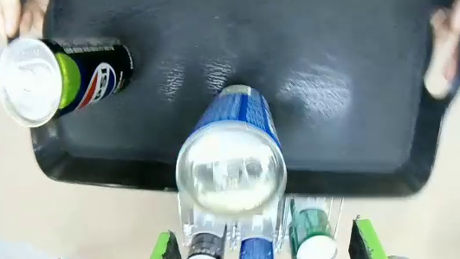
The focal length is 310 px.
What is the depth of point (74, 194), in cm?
52.1
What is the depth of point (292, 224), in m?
0.418
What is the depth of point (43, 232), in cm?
56.5
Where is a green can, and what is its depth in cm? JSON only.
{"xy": [313, 242], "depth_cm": 35.8}
